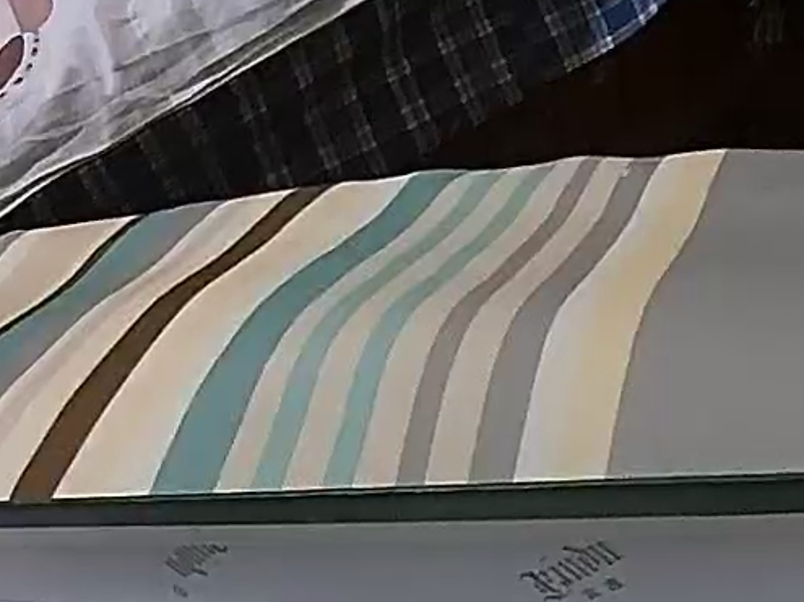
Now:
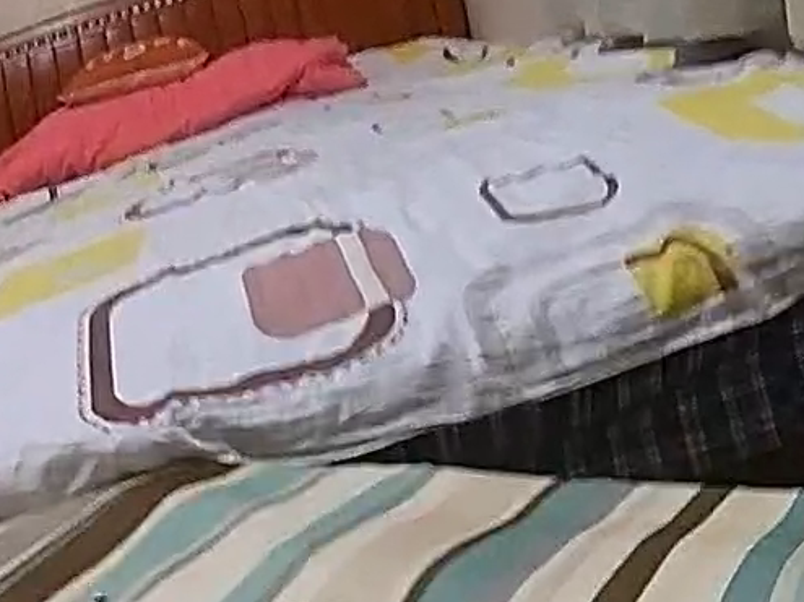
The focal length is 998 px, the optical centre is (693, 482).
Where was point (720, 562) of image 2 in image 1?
[227, 320]
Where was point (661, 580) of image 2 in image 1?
[141, 372]
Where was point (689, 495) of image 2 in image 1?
[273, 208]
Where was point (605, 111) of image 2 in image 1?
out of view
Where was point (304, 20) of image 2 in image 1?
out of view
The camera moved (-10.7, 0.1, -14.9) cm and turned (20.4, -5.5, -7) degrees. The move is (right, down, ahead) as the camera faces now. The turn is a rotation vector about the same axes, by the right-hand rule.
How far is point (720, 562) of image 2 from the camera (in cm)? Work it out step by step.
In image 1: (227, 320)
Lens distortion: too large to triangulate
Estimated depth ≈ 39.5 cm
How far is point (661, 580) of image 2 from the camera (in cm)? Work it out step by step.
In image 1: (141, 372)
Lens distortion: too large to triangulate
Estimated depth ≈ 39.0 cm
